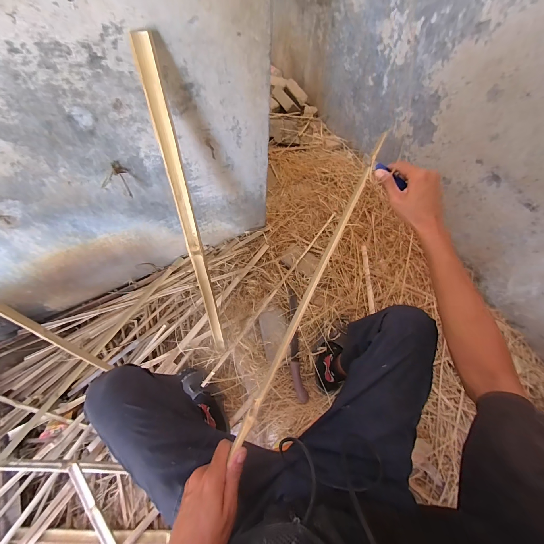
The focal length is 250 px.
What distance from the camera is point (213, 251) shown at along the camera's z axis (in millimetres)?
1076

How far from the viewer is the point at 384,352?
1.618 feet

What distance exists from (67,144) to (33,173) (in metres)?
0.101

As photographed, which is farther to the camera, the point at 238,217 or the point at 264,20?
the point at 238,217

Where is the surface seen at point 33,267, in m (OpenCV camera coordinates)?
(-0.694, -0.012, 0.734)

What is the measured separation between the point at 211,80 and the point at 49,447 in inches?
43.09

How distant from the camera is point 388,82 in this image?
1.074 m

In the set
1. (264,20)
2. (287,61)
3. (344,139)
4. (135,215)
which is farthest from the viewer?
(287,61)

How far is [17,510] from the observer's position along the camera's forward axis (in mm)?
697

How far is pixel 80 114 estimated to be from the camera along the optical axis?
502 mm

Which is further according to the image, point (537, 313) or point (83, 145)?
point (537, 313)

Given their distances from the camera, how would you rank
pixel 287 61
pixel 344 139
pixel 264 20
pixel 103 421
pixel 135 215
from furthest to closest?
pixel 287 61, pixel 344 139, pixel 135 215, pixel 264 20, pixel 103 421

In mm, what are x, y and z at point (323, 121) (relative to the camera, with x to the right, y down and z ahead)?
(304, -897, 1501)

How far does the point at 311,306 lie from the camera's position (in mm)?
995

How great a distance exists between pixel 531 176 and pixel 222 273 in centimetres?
107.4

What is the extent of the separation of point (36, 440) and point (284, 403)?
2.550ft

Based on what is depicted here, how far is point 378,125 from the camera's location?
1.203m

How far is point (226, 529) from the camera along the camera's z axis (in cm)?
30.5

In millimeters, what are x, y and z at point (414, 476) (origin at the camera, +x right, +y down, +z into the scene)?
(447, 642, 792)

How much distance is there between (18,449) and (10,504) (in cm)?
13.1

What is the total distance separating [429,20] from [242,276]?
1.089m

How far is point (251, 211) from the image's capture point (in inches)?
39.81

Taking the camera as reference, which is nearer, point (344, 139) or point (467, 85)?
point (467, 85)
